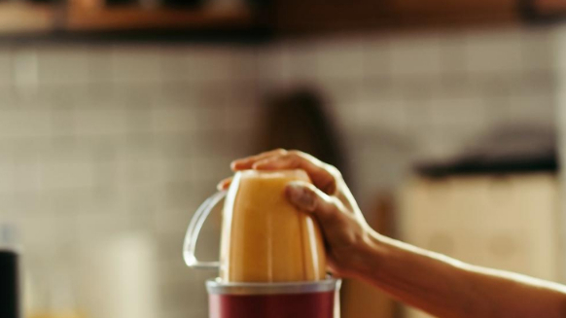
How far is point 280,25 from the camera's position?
11.8 ft

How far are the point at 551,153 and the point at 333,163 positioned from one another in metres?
0.62

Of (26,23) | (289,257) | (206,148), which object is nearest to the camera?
(289,257)

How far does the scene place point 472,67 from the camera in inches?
142

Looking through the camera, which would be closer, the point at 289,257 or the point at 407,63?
the point at 289,257

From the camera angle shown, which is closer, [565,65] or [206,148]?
[565,65]

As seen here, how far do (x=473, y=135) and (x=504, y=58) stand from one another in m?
0.23

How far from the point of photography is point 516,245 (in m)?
3.36

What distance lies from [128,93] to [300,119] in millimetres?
480

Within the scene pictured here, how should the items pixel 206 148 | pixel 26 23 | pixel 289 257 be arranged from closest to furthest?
1. pixel 289 257
2. pixel 26 23
3. pixel 206 148

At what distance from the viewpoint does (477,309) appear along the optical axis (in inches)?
72.0

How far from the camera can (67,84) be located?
3.54m

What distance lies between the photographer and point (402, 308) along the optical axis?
3580 mm

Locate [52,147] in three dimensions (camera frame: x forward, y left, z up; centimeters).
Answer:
(352, 59, 3)

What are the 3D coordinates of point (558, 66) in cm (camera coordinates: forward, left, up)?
(338, -70, 23)

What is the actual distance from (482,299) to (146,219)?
1996 mm

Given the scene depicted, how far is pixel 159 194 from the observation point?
374 cm

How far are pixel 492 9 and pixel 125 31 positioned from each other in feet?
3.02

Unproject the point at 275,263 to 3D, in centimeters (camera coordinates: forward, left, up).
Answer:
(151, 1, -12)

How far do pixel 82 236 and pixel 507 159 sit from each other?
1.13 m

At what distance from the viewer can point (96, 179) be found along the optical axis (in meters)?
3.61

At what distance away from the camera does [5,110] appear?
3.42m

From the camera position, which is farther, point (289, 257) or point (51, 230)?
point (51, 230)
